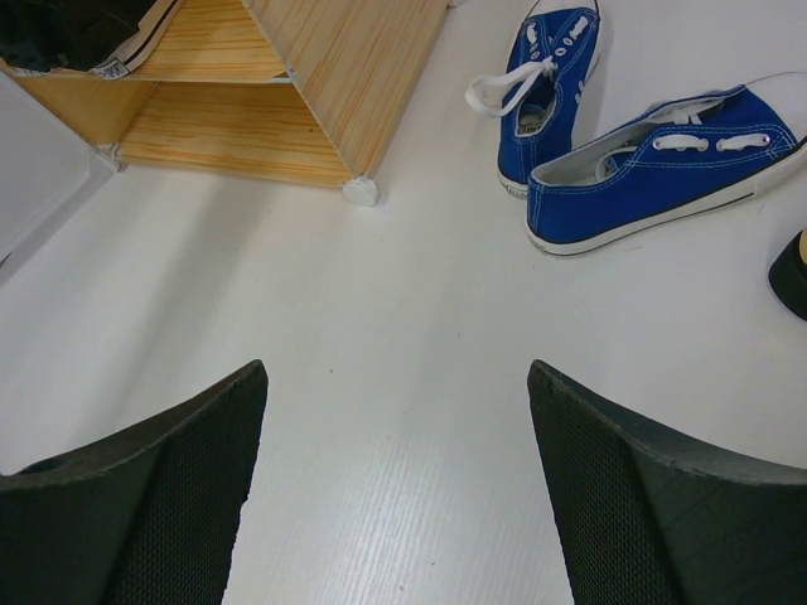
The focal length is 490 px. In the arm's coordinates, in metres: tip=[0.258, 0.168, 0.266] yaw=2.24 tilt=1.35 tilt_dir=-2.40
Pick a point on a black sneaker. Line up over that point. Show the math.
Black sneaker: pixel (788, 271)
Where the gripper would land: (502, 482)
Offset right in the image ≈ 0.217 m
Offset up in the image ≈ 0.126 m
Image right, in the arm's axes = (cos(yaw), sin(yaw)) = (cos(2.24), sin(2.24)) = (-0.620, 0.784)
Image up, in the arm's axes = (-sin(yaw), cos(yaw)) = (-0.784, -0.620)
Move = offset right * image right + offset up * image up = 0.217 * (-0.620, 0.784) + 0.126 * (-0.784, -0.620) = (-0.233, 0.092) m
New position = tip + move = (0.258, 0.168) + (-0.233, 0.092) = (0.025, 0.260) m
Length of the move = sqrt((-0.233)^2 + 0.092^2) = 0.251 m
Lined up already (within 0.02 m)? 0.251 >= 0.02, so no
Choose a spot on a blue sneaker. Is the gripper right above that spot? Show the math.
Blue sneaker: pixel (713, 150)
Where the gripper would land: (502, 482)
Offset right in the image ≈ 0.190 m
Offset up in the image ≈ 0.224 m
Image right, in the arm's axes = (cos(yaw), sin(yaw)) = (cos(2.24), sin(2.24)) = (-0.620, 0.784)
Image up, in the arm's axes = (-sin(yaw), cos(yaw)) = (-0.784, -0.620)
Move = offset right * image right + offset up * image up = 0.190 * (-0.620, 0.784) + 0.224 * (-0.784, -0.620) = (-0.293, 0.010) m
New position = tip + move = (0.258, 0.168) + (-0.293, 0.010) = (-0.035, 0.178) m
Length of the move = sqrt((-0.293)^2 + 0.010^2) = 0.293 m
Lined up (within 0.02 m)? 0.293 >= 0.02, so no
